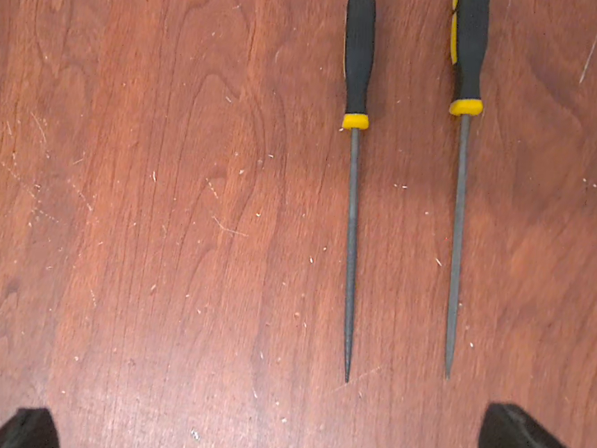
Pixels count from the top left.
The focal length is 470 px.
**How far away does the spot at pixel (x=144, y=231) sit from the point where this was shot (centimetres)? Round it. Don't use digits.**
Twenty-five centimetres.

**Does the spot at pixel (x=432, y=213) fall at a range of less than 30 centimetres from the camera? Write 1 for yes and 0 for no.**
1

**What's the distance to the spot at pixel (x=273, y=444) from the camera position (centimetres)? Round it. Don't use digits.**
Twenty-four centimetres.

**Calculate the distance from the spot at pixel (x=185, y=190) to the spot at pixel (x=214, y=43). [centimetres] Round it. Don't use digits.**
Eight centimetres.

